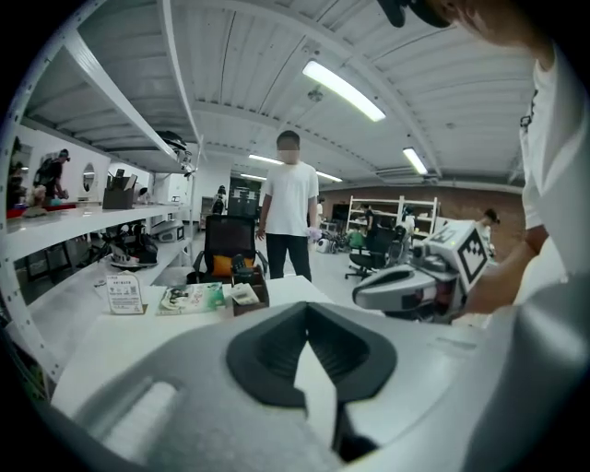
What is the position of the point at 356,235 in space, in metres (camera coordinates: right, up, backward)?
(1.667, -0.086, -4.074)

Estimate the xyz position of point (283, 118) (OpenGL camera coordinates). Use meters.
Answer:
(-0.356, 2.251, -2.270)

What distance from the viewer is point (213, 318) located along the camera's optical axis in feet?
1.074

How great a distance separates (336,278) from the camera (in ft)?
7.836

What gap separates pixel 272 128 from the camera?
7.650 ft

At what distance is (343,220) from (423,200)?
2.812m

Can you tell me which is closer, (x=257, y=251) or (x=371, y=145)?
(x=257, y=251)

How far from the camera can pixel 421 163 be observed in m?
2.158

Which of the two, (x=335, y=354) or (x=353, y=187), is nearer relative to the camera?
(x=335, y=354)

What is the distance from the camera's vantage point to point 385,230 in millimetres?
2248

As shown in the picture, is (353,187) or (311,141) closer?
(311,141)

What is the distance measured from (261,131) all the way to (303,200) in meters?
2.801

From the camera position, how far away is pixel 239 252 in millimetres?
1277

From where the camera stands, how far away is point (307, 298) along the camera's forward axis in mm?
516

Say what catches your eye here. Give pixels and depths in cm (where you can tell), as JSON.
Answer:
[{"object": "box", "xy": [246, 296], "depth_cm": 32.9}, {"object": "remote", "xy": [239, 265]}]

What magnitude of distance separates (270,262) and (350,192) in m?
4.925

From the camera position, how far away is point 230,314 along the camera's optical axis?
35.9cm

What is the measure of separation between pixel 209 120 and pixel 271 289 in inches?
144.97
